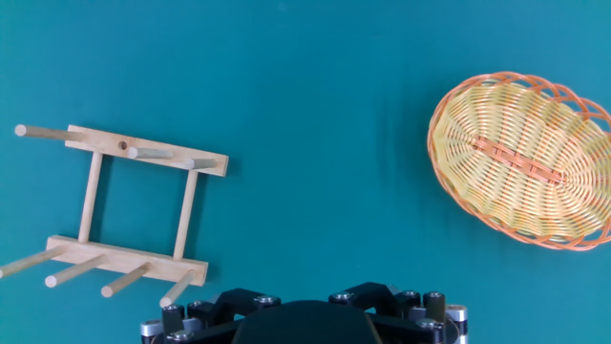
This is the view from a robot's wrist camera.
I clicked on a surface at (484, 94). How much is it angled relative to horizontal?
around 39°
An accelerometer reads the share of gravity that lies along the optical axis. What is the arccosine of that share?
around 1°
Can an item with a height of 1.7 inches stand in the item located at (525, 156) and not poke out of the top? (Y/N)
N
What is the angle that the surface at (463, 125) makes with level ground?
around 8°
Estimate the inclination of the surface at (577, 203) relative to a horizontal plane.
around 16°
